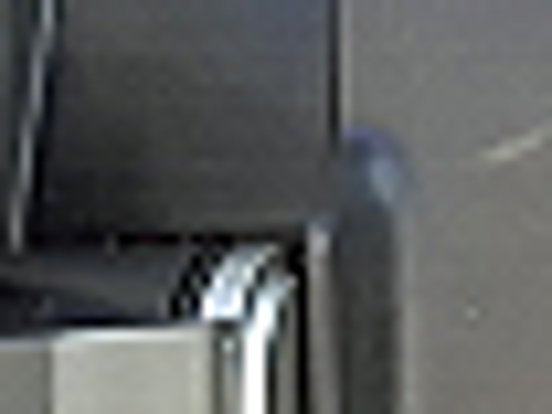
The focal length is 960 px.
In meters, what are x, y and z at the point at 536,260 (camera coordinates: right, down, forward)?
(0.106, 0.022, 0.387)

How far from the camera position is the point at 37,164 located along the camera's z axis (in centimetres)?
51.2

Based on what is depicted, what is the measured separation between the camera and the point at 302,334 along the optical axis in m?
0.373

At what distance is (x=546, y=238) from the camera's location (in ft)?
1.269

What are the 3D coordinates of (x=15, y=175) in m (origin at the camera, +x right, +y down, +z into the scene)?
(-0.136, -0.017, 0.505)

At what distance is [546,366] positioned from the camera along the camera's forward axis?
1.240 feet

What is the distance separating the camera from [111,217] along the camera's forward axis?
1.606 feet

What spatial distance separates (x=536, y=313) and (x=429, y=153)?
7.9 cm

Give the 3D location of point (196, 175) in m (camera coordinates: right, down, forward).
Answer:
(-0.039, -0.016, 0.476)

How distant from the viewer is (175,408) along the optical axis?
31.5cm

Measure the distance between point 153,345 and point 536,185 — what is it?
0.176 m

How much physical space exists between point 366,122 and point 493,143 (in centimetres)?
5.6

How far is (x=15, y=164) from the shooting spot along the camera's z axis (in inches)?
19.94

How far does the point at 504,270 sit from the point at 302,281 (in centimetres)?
8.4

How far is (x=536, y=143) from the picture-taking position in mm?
393

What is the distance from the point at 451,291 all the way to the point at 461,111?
0.076 meters

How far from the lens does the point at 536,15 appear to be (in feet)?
1.313

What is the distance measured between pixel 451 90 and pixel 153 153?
0.530 feet
